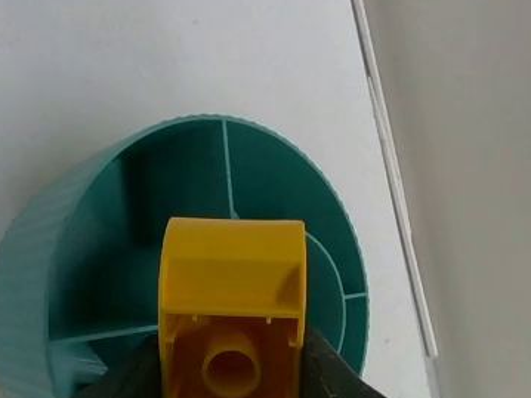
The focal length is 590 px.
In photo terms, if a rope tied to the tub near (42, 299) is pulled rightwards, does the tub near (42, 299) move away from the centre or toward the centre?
toward the centre

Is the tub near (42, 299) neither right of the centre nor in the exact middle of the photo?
yes

